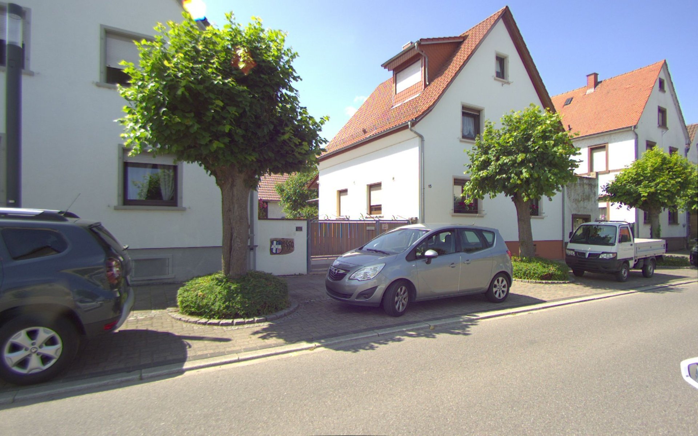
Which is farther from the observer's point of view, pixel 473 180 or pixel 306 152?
pixel 473 180

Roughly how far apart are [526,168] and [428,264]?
5.10 metres

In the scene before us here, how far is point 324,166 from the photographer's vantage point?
2008 cm

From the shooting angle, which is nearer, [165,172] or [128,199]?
[128,199]

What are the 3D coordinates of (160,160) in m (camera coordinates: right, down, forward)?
(-4.84, -1.47, 9.04)

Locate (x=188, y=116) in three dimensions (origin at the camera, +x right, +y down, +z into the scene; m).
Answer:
(-2.42, -1.49, 5.32)

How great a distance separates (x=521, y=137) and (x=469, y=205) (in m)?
4.59

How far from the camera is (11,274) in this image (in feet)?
11.3

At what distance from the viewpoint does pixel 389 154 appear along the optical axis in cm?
1453

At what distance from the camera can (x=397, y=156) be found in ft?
46.3

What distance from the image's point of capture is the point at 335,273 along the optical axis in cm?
657

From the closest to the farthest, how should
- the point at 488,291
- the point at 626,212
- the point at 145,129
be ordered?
the point at 145,129 < the point at 488,291 < the point at 626,212

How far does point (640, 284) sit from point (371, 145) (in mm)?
10284

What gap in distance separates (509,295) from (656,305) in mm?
2644

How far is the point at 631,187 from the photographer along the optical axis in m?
14.9

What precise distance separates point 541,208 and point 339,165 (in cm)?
994

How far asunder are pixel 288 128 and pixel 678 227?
30.3 metres

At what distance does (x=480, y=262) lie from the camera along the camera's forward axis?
7271 mm

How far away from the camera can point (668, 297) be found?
7829 millimetres

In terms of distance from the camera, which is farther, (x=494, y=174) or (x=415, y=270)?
(x=494, y=174)

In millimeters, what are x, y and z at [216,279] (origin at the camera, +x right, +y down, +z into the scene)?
(-2363, 985, 6261)

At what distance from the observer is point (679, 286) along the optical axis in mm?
9310

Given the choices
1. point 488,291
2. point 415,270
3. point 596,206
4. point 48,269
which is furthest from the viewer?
point 596,206
